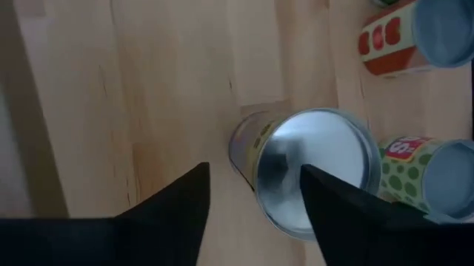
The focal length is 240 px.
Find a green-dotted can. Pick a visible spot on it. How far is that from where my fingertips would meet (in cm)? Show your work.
Where the fingertips would meet: at (260, 176), depth ≈ 11.0 cm
Green-dotted can: at (426, 180), depth ≈ 18.0 cm
Forward = object depth - fingertip depth = 18.0 - 11.0 = 7.0 cm
Right of the fingertips ≈ 13.3 cm
Down from the fingertips ≈ 1.6 cm
Total distance = sqrt(forward^2 + right^2 + down^2) = sqrt(7.0^2 + 13.3^2 + 1.6^2) = 15.1 cm
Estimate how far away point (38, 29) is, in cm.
17.2
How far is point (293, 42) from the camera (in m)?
0.207
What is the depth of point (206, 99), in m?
0.197
